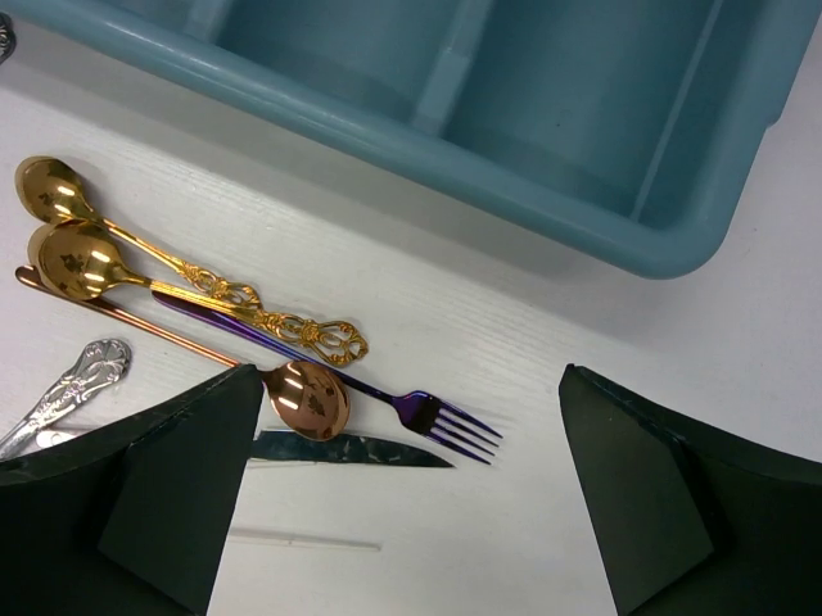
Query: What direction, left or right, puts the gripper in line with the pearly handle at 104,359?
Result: Left.
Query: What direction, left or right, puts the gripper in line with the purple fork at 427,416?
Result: Right.
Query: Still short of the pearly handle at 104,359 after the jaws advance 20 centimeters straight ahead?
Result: No.
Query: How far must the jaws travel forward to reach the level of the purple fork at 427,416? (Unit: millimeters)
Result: About 61 millimeters.
